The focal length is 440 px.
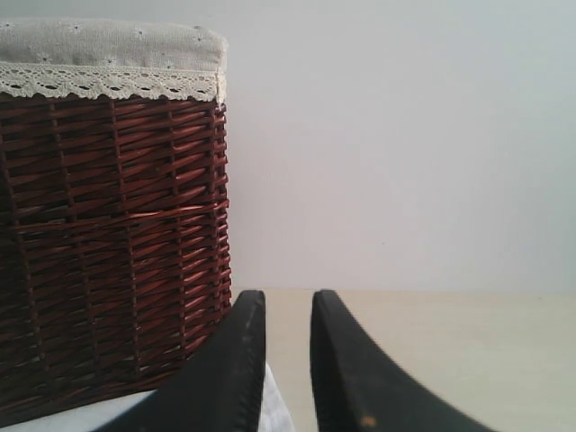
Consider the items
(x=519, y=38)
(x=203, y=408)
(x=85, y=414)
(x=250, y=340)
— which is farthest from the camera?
(x=519, y=38)

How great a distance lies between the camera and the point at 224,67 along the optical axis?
0.35m

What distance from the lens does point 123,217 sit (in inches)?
13.45

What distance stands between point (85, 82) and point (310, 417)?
34.9 cm

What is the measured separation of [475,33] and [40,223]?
50.1cm

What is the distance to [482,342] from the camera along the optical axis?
529 millimetres

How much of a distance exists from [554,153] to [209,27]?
46.5cm

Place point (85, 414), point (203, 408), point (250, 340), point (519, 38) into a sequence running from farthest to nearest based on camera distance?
point (519, 38), point (85, 414), point (250, 340), point (203, 408)

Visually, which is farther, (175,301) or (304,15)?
(304,15)

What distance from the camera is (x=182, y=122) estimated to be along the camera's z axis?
341mm

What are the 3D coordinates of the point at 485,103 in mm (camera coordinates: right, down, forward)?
(249, -117, 560)

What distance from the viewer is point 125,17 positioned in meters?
0.54

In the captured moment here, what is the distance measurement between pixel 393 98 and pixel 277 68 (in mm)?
151

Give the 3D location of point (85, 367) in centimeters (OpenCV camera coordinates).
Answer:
(-16.5, 14.1, 36.8)

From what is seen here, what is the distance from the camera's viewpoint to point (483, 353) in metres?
0.51

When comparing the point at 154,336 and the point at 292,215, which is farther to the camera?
the point at 292,215

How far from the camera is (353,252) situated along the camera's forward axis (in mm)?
638

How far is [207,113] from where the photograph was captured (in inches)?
13.81

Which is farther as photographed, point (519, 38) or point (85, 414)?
point (519, 38)

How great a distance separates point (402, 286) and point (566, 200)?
24.5 cm

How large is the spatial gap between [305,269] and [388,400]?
1.925 feet

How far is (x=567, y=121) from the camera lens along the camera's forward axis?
56.2 centimetres

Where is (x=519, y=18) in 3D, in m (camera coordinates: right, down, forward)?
(0.273, -0.208, 0.525)
